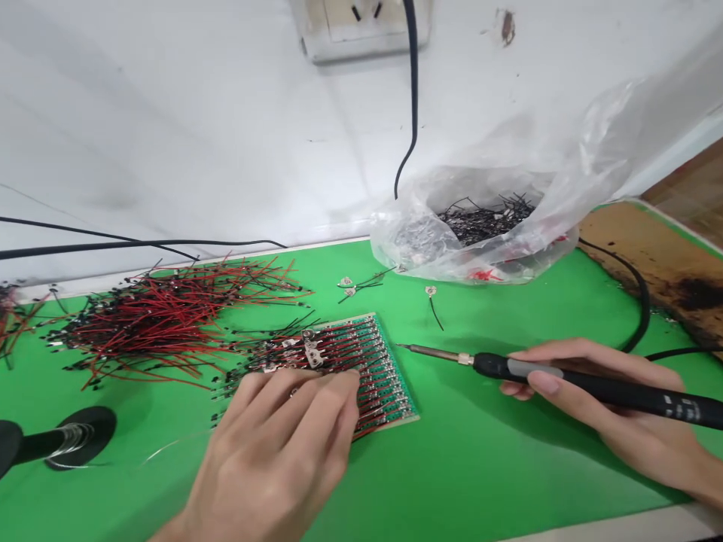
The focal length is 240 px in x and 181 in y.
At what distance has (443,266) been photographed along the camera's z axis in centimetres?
26.0

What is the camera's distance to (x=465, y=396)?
215 millimetres

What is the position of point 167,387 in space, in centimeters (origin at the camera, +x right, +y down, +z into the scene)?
(-19.3, 15.5, 24.4)

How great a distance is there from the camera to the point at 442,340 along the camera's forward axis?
246 millimetres

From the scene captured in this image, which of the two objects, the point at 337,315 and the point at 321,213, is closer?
the point at 337,315

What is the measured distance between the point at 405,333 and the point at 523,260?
0.502 feet

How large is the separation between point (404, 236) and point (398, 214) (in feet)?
0.165

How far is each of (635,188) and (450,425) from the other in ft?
1.616

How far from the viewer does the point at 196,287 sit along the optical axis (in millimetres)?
293

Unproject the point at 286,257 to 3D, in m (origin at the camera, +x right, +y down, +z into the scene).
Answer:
(-0.104, -0.025, 0.336)

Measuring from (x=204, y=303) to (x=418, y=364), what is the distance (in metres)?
0.253

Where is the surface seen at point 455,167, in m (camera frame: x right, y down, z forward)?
(0.104, -0.152, 0.263)

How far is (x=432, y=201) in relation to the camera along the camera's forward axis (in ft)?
1.098

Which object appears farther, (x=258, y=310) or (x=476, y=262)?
(x=258, y=310)

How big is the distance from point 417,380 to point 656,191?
0.473 meters

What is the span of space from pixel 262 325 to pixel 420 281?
0.647ft

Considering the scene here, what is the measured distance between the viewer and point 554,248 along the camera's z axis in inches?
8.87

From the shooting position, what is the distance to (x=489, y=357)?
0.177 metres

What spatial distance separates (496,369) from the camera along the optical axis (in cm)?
17.1

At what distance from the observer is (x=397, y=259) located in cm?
28.3
